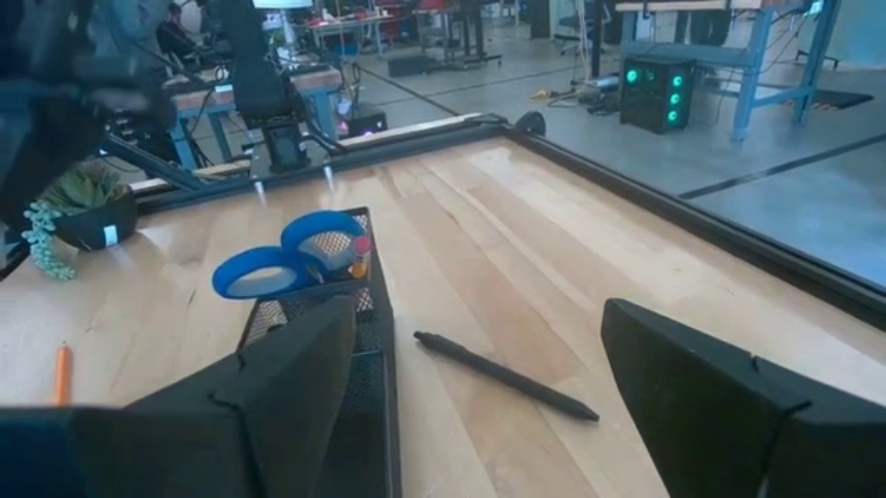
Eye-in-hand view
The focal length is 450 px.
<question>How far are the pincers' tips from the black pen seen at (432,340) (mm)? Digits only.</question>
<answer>243</answer>
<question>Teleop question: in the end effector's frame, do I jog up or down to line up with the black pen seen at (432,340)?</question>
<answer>down</answer>
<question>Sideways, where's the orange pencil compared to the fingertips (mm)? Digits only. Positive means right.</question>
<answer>-338</answer>
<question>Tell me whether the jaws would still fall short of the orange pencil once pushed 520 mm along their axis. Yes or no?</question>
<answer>No.</answer>
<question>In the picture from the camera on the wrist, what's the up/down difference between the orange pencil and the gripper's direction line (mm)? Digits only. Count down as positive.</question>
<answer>168</answer>
